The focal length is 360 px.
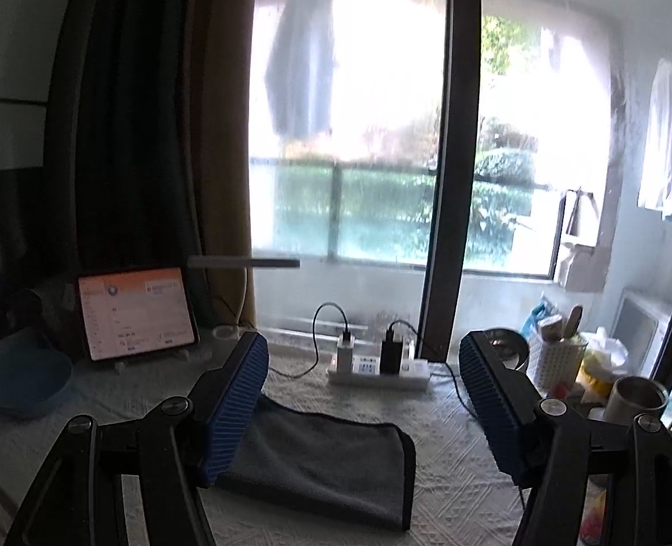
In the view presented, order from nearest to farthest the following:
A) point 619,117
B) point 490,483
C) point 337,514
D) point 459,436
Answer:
point 337,514, point 490,483, point 459,436, point 619,117

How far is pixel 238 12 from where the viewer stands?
509 mm

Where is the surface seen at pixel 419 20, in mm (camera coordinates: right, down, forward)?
(178, -561, 630)

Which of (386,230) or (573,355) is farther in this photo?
(386,230)

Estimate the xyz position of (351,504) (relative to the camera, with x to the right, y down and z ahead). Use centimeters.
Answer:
(1.3, 27.9, 36.1)

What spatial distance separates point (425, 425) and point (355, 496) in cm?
19.9

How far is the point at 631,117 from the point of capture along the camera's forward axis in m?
0.611

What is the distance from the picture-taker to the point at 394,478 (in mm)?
413

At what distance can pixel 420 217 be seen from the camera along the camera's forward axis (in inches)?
30.56

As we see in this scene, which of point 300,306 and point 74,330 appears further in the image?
point 300,306

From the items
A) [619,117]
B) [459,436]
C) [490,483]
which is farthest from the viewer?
[619,117]

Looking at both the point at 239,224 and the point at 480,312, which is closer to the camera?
the point at 239,224

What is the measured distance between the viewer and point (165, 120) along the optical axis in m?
0.570

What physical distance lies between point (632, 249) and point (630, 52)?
556mm

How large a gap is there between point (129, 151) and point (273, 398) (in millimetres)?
574

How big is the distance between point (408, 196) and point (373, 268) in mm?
187

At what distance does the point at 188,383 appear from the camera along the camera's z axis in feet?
1.946

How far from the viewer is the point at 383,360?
640 millimetres

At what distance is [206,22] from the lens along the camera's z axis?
0.530 meters

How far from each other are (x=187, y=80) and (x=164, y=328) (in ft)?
1.594

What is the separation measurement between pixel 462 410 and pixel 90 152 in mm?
913

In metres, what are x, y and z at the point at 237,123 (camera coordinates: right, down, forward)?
(-0.184, -0.269, 0.594)

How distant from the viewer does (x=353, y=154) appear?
74.3 centimetres
